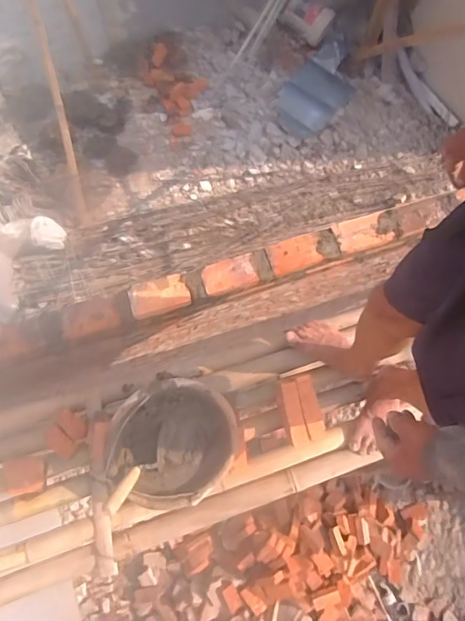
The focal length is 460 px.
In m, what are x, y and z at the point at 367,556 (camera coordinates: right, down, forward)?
(0.705, 1.283, 2.566)

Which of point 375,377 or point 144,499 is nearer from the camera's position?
point 144,499

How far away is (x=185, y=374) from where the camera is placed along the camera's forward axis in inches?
48.88

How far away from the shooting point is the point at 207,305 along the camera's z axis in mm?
1300

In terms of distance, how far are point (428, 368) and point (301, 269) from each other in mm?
527

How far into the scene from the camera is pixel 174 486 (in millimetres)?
1067

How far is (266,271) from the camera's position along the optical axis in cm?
121.0

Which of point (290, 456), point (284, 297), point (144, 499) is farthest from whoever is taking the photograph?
point (284, 297)

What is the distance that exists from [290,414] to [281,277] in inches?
14.08

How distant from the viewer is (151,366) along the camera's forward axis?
5.829ft

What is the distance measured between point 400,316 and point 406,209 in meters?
0.575

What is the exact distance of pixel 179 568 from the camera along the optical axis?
8.650 feet

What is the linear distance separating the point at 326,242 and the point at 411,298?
1.649 ft

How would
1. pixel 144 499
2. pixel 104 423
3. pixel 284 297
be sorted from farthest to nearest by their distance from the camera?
1. pixel 284 297
2. pixel 104 423
3. pixel 144 499

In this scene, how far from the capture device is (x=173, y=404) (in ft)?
3.577

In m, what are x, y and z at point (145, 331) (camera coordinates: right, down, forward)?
(-0.260, 0.056, 1.383)

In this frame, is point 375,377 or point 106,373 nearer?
point 375,377

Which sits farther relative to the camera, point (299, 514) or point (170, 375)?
point (299, 514)

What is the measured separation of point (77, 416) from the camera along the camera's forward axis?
1200 millimetres

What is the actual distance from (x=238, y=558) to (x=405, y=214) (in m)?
2.162

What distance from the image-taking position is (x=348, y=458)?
121.3 centimetres

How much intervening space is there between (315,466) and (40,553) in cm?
68.5

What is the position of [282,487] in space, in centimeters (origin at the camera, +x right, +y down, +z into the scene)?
(12.3, 43.7, 120.1)
